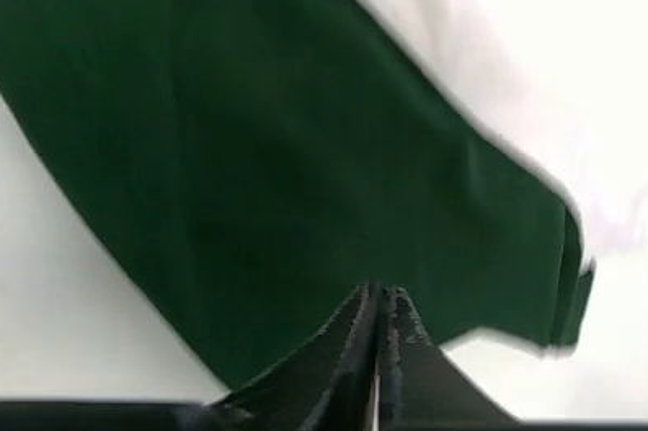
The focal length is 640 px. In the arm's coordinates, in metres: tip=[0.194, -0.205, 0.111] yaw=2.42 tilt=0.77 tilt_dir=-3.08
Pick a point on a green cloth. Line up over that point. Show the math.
Green cloth: pixel (232, 124)
Where the gripper would land: (235, 190)
Gap right in the picture ≈ 0.001 m
Gap up in the picture ≈ 0.023 m
Picture right, in the arm's axes = (cos(yaw), sin(yaw)) = (cos(2.42), sin(2.42)) = (-0.751, 0.661)
Picture up, in the arm's axes = (-sin(yaw), cos(yaw)) = (-0.661, -0.751)
Move = gap right · picture right + gap up · picture up = 0.001 · (-0.751, 0.661) + 0.023 · (-0.661, -0.751) = (-0.016, -0.017) m
Target = tip + move = (0.194, -0.205) + (-0.016, -0.017) = (0.178, -0.222) m
Length of the move = √((-0.016)² + (-0.017)²) = 0.023 m
Lined up already (within 0.02 m)? 0.023 ≥ 0.02, so no
